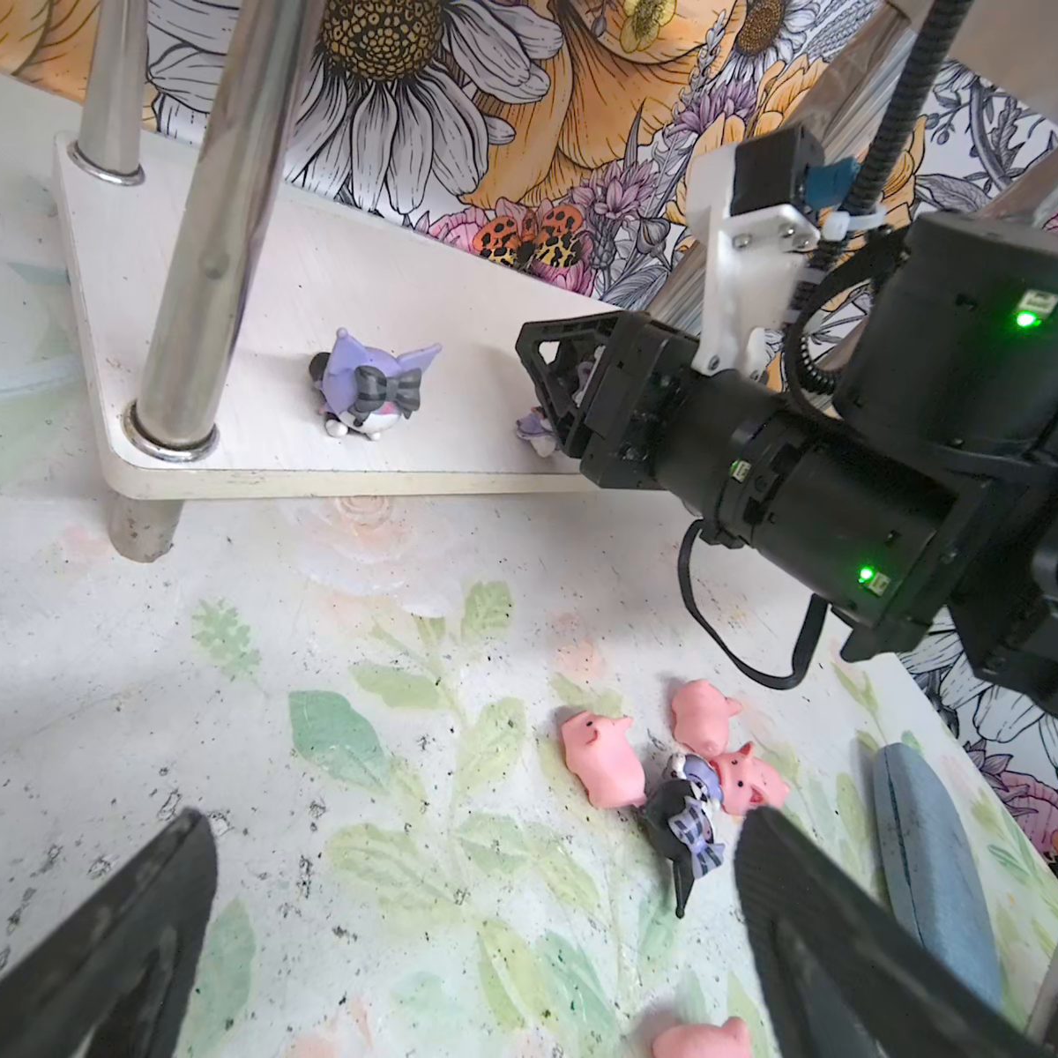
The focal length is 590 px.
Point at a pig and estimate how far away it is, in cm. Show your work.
Position in the image: (605, 765)
Opposite edges: (569, 767), (635, 753)
Span in the image = √((635 - 569)² + (767 - 753)²) = 67 px
Real span ≈ 3.4 cm
Depth = focal length × real span / span in the image = 590 × 3.4 / 67 = 29.9 cm
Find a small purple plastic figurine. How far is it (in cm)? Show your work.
Position in the image: (364, 380)
Opposite edges: (312, 378), (419, 396)
Span in the image = √((419 - 312)² + (396 - 378)²) = 109 px
Real span ≈ 4.5 cm
Depth = focal length × real span / span in the image = 590 × 4.5 / 109 = 24.4 cm
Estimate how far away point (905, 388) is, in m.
0.177
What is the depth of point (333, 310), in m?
0.314
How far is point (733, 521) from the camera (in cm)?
24.0
